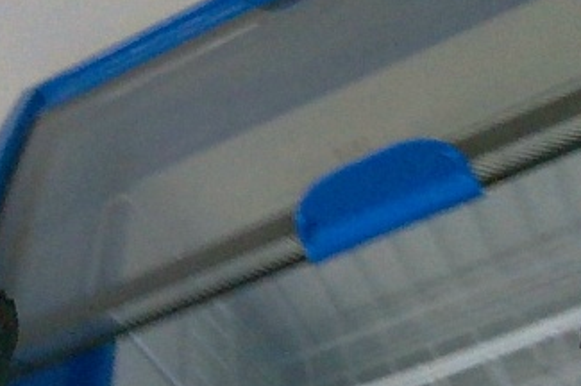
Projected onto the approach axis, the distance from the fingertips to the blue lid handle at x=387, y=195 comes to 18 cm.
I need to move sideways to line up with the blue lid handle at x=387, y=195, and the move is 6 cm right.
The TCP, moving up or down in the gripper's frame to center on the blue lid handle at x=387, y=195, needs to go 9 cm down.
